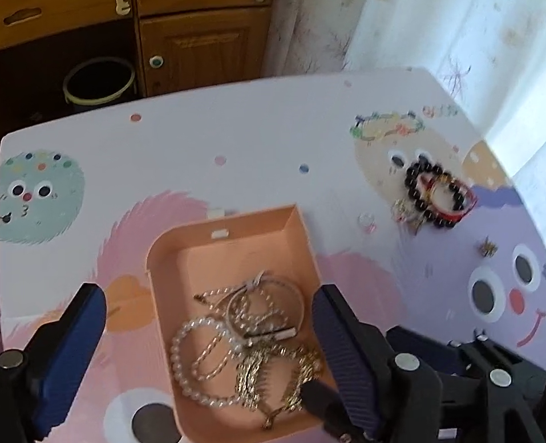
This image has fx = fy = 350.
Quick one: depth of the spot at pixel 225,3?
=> The spot at pixel 225,3 has a depth from the camera of 69.5 centimetres.
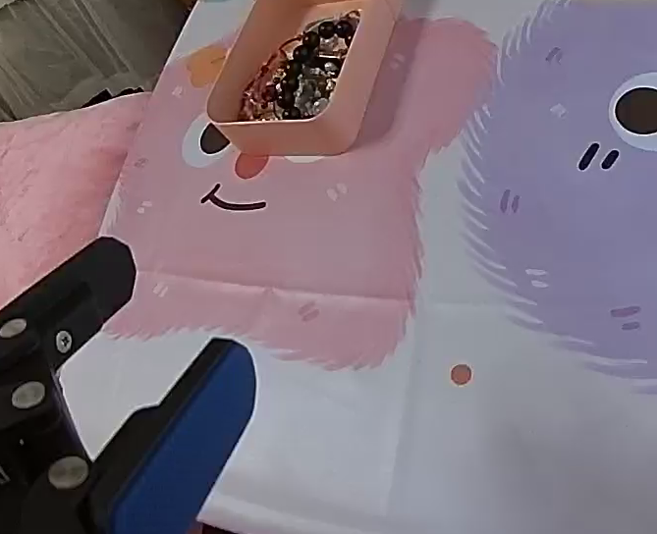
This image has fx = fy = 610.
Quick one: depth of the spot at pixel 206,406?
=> The spot at pixel 206,406 has a depth from the camera of 10.3 centimetres.
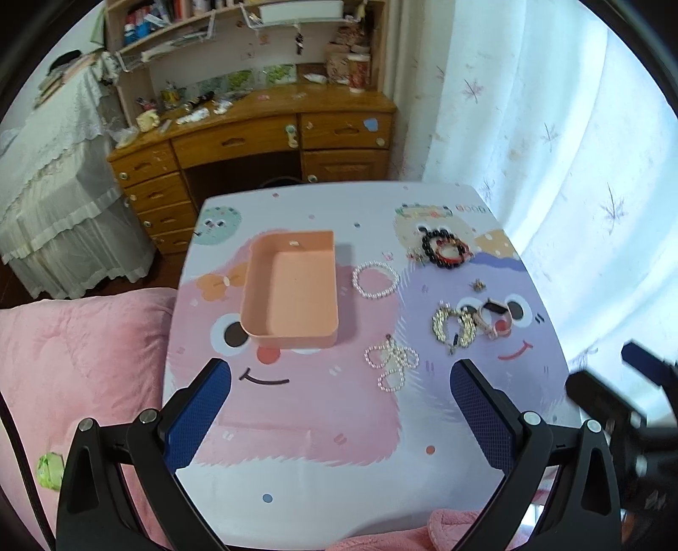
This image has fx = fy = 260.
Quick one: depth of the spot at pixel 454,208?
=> The spot at pixel 454,208 has a depth from the camera of 52.1 centimetres.
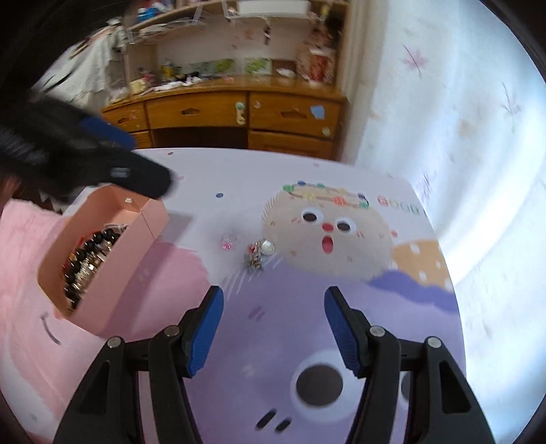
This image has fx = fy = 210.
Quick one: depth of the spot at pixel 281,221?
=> The spot at pixel 281,221 has a depth from the camera of 25.5 centimetres.
